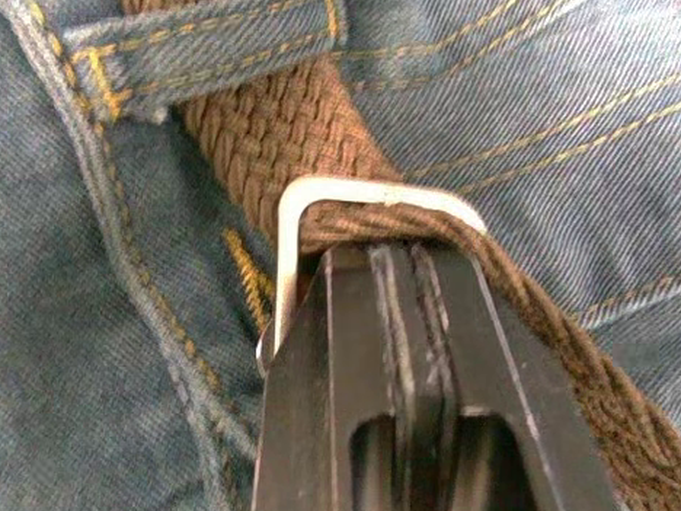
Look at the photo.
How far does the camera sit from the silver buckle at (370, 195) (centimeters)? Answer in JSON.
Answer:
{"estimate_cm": 8.3}
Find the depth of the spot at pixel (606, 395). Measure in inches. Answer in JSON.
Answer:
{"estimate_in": 3.1}
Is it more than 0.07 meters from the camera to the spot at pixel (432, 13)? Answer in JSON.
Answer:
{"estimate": true}
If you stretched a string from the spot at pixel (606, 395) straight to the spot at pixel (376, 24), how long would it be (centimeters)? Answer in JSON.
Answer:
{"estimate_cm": 7.7}
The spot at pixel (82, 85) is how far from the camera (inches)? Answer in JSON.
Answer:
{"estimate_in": 3.4}
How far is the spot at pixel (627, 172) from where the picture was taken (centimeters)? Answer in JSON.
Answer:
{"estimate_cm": 11.2}
